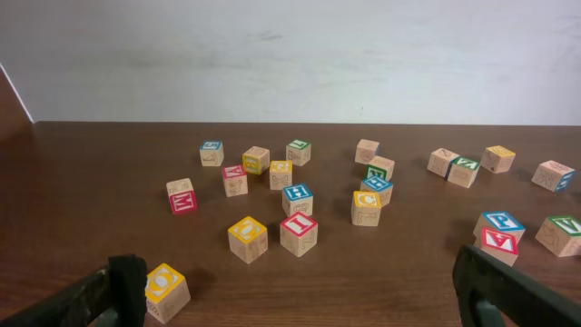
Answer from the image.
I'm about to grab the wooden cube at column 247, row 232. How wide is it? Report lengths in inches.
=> About 1.8 in
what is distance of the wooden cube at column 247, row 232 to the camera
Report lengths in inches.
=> About 12.0 in
